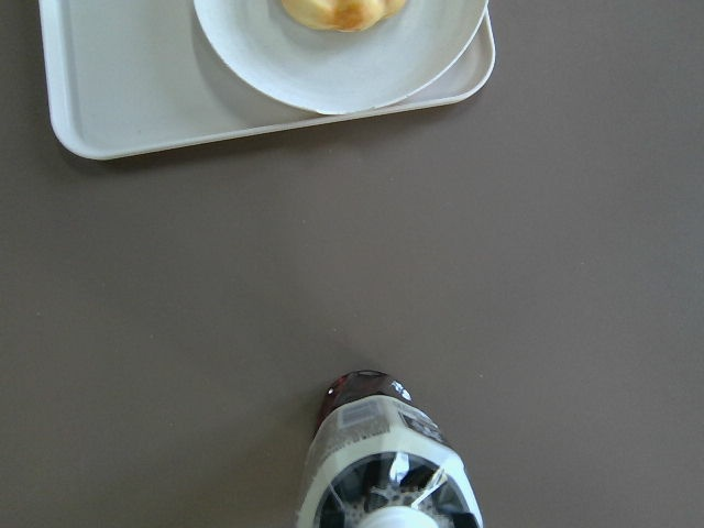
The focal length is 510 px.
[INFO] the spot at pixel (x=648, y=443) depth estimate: 33.3 centimeters
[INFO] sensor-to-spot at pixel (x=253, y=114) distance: 35.5 centimeters
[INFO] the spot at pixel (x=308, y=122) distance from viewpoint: 34.7 centimeters
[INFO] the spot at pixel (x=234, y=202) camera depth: 35.3 centimeters
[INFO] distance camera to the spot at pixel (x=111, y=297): 35.0 centimeters
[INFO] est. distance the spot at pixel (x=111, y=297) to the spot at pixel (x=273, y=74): 19.0 centimeters
